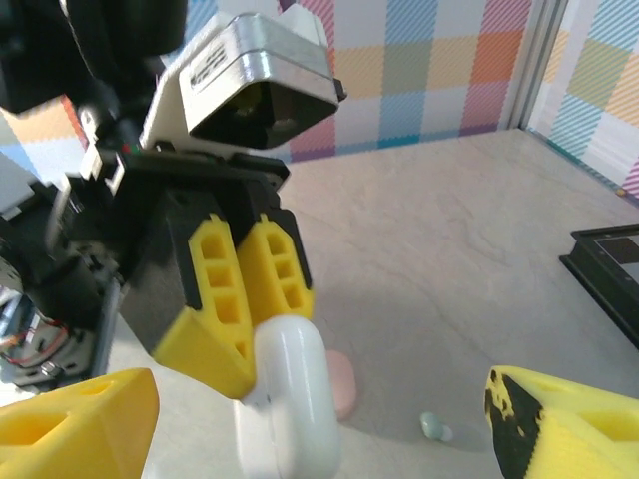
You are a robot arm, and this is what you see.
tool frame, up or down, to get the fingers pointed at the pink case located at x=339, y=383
down
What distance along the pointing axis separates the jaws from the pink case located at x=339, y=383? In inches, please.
7.3
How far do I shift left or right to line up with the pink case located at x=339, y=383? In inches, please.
right: 0.8
